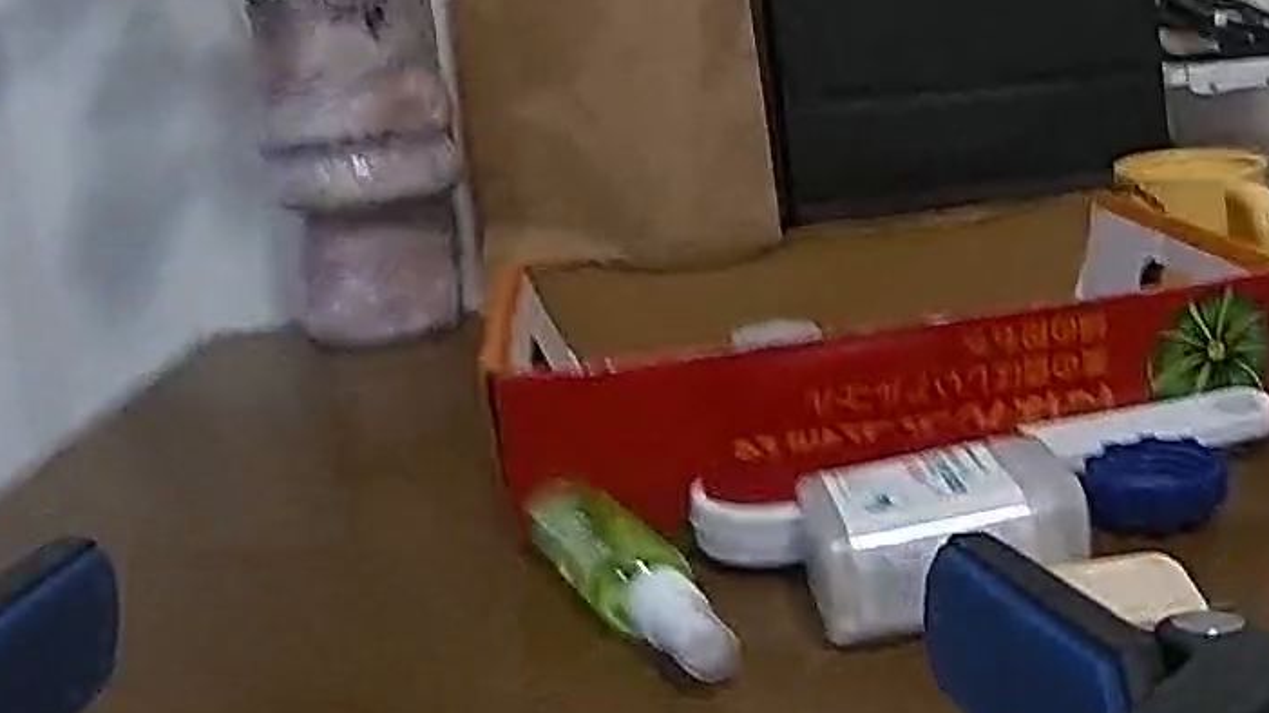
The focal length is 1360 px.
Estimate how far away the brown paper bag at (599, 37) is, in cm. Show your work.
True size ≈ 20.7 cm
Endpoints: (454, 54), (754, 19)
Apparent size = √((754 − 454)² + (54 − 19)²) = 302 px
Depth = focal length × true size ÷ apparent size = 1360 × 20.7 ÷ 302 = 93.2 cm
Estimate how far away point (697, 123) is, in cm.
87.4
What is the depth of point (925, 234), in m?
0.705
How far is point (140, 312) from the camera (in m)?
1.022
